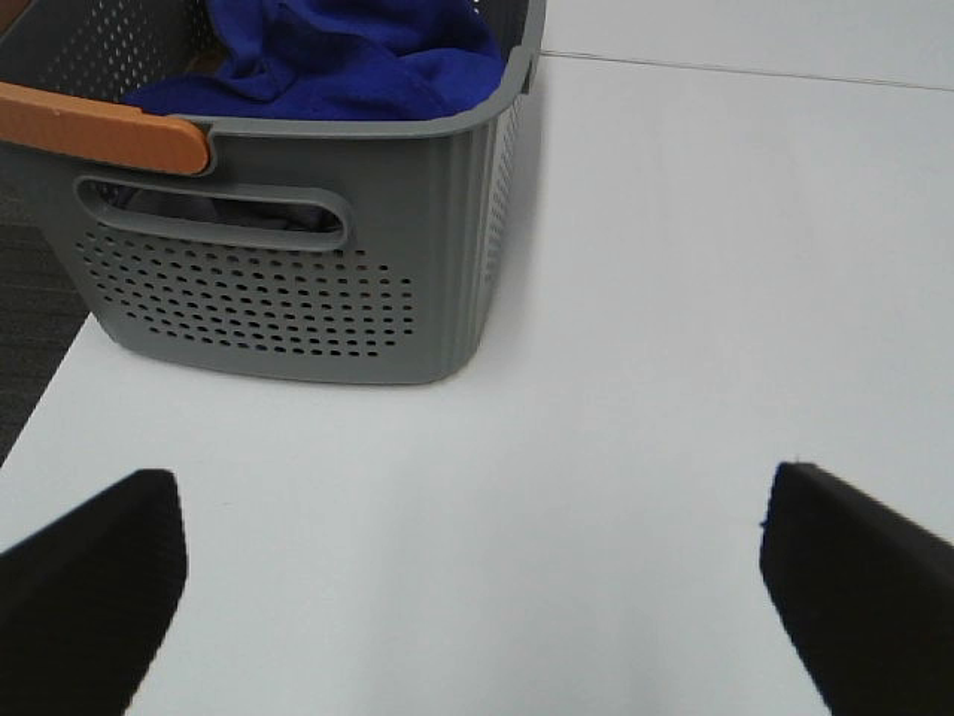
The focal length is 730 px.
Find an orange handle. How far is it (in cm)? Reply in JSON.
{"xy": [97, 127], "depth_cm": 28.5}
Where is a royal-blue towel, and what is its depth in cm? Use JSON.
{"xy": [351, 58], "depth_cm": 49.4}
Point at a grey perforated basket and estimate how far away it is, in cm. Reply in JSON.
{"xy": [297, 282], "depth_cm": 35.8}
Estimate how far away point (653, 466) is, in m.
0.412
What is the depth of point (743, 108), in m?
0.647
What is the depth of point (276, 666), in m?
0.337
